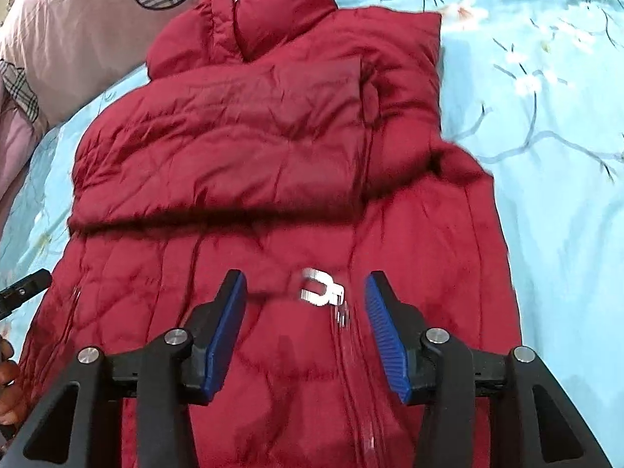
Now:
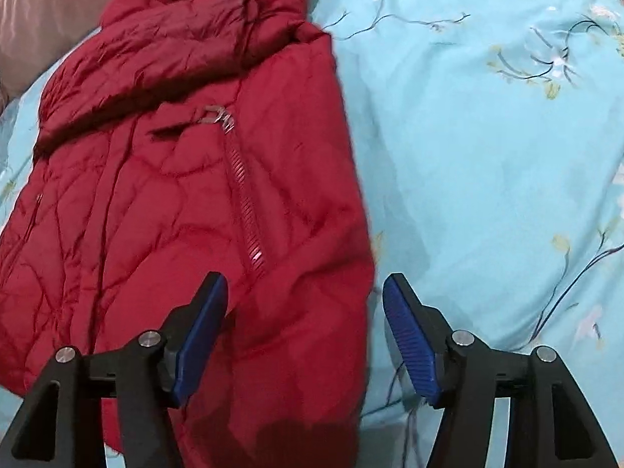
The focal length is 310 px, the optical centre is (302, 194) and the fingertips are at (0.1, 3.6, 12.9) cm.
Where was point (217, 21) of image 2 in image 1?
[318, 117]
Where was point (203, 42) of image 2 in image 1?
[298, 151]
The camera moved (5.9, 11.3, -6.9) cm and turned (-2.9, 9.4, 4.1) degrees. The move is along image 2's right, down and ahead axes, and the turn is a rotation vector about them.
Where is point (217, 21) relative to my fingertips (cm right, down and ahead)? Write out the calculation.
Match in image 1: (318, 117)
Lens distortion: too large to triangulate
Depth ≈ 26.3 cm
Right of the camera ≈ -8.4 cm
Down from the camera ≈ -17.1 cm
Offset = (right, down, depth) - fingertips = (-8.4, -17.1, 26.3) - (0.1, 3.6, 12.9) = (-8.5, -20.7, 13.4) cm
Would closing now pinch that exact spot? no
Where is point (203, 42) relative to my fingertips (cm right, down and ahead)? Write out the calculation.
Match in image 1: (298, 151)
Lens distortion: too large to triangulate
Depth ≈ 26.4 cm
Right of the camera ≈ -9.6 cm
Down from the camera ≈ -14.7 cm
Offset = (right, down, depth) - fingertips = (-9.6, -14.7, 26.4) - (0.1, 3.6, 12.9) = (-9.7, -18.3, 13.5) cm
Would closing now pinch that exact spot? no
